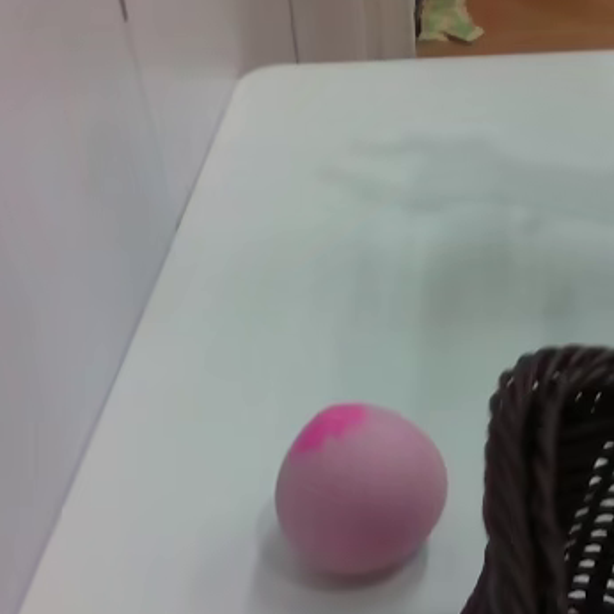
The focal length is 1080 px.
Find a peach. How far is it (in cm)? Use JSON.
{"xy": [361, 490], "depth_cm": 38.6}
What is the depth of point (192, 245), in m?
0.612
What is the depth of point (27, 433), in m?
0.438
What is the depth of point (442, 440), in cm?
48.0
